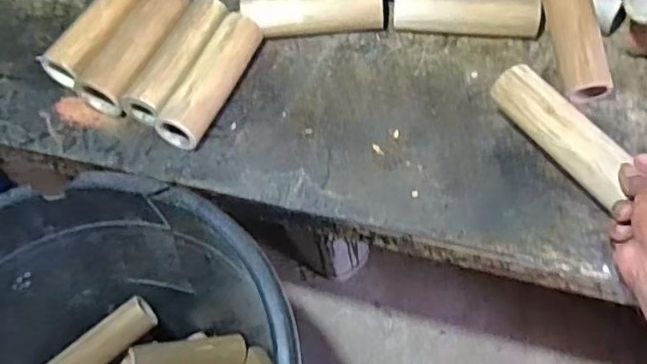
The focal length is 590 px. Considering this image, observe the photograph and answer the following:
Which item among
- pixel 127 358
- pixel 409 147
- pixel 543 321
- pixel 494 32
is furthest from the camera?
pixel 543 321

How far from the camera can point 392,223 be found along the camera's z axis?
60.9 cm

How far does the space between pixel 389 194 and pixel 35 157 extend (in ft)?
1.438

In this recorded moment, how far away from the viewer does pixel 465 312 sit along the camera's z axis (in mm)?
1070

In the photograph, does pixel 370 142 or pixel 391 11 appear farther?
pixel 391 11

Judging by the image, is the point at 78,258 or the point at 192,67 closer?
the point at 192,67

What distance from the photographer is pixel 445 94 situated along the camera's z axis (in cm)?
69.6

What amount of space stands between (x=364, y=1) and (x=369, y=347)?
0.619m

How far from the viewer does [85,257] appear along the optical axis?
2.650 ft

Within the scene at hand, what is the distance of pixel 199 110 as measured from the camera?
2.189ft

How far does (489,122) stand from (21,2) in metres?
0.685

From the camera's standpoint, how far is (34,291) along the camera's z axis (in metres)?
0.792

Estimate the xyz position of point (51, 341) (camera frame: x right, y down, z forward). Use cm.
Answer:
(-38.2, 22.4, 85.2)

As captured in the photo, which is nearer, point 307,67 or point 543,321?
point 307,67

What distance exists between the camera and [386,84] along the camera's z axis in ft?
2.339

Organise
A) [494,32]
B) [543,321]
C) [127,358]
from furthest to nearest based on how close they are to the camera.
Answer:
[543,321], [127,358], [494,32]

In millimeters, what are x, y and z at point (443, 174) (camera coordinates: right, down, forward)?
(131, -8, 631)

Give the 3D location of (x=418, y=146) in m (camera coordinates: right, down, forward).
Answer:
(0.108, -0.041, 0.657)

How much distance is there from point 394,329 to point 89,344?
1.694 ft

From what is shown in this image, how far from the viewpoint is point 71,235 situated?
29.94 inches

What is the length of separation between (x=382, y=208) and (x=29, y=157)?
44.3cm

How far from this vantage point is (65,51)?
2.364ft

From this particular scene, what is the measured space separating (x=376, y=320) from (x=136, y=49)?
0.650 meters
